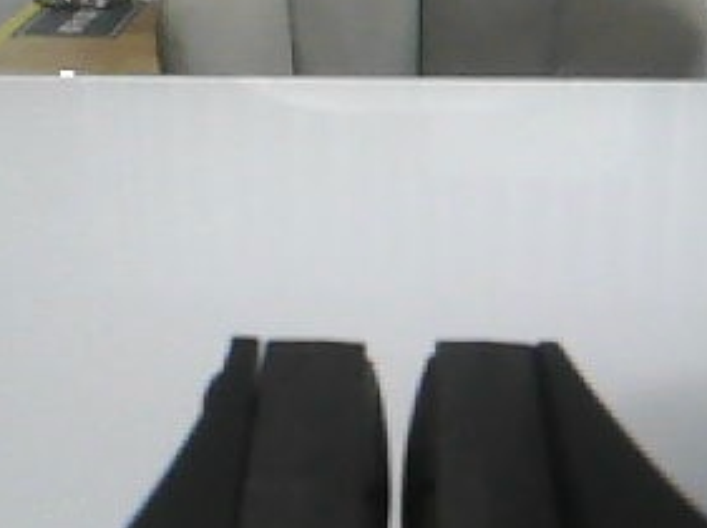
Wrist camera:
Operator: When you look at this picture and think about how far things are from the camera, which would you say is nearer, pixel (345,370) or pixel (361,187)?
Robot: pixel (345,370)
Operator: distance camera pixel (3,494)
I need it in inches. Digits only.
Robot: 17.6
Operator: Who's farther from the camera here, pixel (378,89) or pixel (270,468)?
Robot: pixel (378,89)
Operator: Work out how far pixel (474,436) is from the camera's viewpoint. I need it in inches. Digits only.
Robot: 3.9
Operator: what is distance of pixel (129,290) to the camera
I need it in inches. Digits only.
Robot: 23.0
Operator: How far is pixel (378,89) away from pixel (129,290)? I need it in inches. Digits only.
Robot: 12.7
